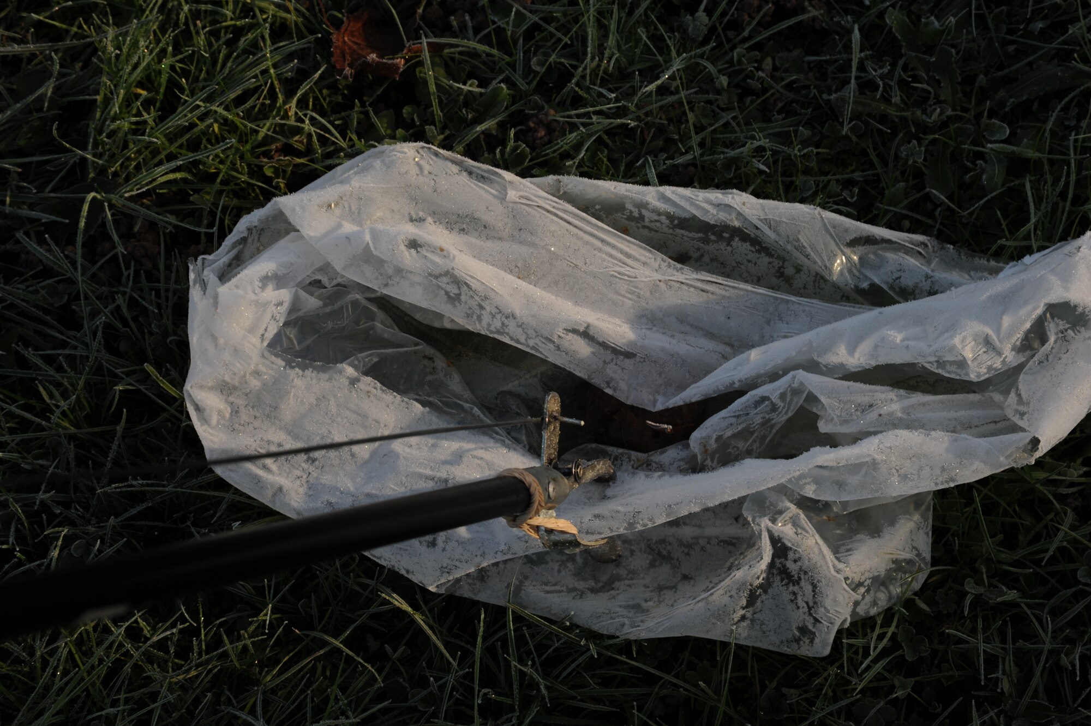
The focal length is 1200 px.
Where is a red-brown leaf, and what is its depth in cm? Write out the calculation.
Position in the image: (367, 47)
Opposite edges: (334, 34), (405, 62)
Apparent size = √((405 - 334)² + (62 - 34)²) = 76 px
Real size ≈ 4.3 cm
Distance from the camera = focal length · real size / apparent size = 1200 · 4.3 / 76 = 67.9 cm
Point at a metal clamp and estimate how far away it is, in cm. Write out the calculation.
Position in the image: (565, 485)
Opposite edges: (547, 394), (595, 559)
Apparent size = √((595 - 547)² + (559 - 394)²) = 172 px
Real size ≈ 7.7 cm
Distance from the camera = focal length · real size / apparent size = 1200 · 7.7 / 172 = 53.7 cm
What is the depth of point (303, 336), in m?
0.595
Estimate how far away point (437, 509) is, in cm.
41.7
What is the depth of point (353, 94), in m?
0.682
